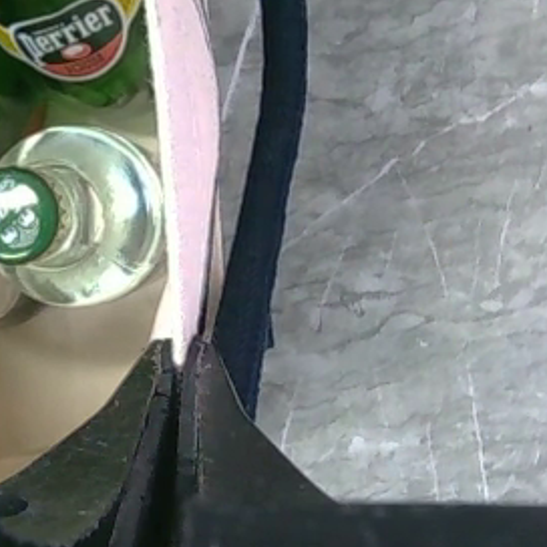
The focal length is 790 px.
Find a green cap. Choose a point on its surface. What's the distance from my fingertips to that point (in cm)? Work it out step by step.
Where the fingertips would meet: at (182, 361), depth ≈ 14.9 cm
Green cap: at (15, 212), depth ≈ 21.8 cm
Forward = object depth - fingertip depth = 21.8 - 14.9 = 6.9 cm
Right of the fingertips ≈ -4.9 cm
Down from the fingertips ≈ -3.3 cm
Straight-line distance = √(forward² + right² + down²) = √(6.9² + (-4.9)² + (-3.3)²) = 9.1 cm
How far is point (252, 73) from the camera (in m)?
0.38
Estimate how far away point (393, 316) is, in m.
0.38
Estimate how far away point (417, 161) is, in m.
0.37
